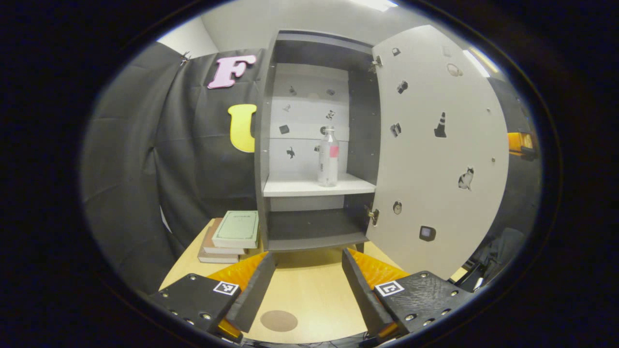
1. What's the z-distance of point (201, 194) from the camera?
Point (201, 194) sits about 79.0 cm away.
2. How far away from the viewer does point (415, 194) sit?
Its depth is about 30.6 cm.
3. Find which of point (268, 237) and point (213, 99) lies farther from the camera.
point (213, 99)
